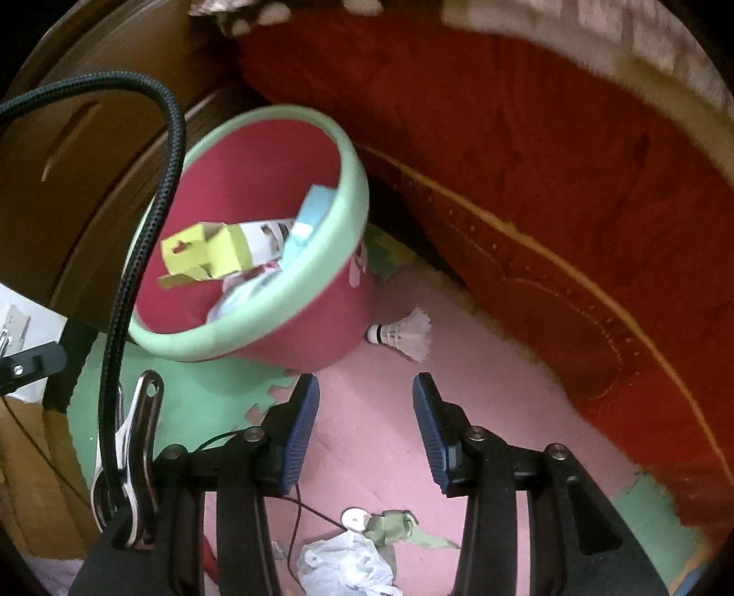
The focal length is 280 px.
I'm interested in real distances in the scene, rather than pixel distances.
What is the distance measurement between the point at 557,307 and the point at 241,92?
0.397 m

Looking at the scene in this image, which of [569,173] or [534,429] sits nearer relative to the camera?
[569,173]

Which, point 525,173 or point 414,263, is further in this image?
point 414,263

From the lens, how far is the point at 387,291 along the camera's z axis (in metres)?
0.383

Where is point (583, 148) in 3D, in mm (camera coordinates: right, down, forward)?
(98, -70, 82)

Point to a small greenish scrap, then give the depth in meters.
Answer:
[390, 525], 0.283 meters

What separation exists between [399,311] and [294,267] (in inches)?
9.41

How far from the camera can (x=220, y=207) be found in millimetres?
278

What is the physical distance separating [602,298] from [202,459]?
22.9cm

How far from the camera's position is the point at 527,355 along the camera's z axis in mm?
323

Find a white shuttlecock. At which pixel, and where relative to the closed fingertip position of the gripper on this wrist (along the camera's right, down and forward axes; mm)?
(406, 335), offset (49, 3, 220)

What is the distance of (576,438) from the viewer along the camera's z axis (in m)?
0.275

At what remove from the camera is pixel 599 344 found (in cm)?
17.1

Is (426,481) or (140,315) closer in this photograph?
(140,315)

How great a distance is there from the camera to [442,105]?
0.388ft

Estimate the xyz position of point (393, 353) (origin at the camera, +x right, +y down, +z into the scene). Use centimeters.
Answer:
(3.4, 6.4, 35.7)

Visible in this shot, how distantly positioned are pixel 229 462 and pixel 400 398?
0.299m

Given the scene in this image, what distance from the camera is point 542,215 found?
5.32 inches

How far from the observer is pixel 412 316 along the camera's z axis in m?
0.357
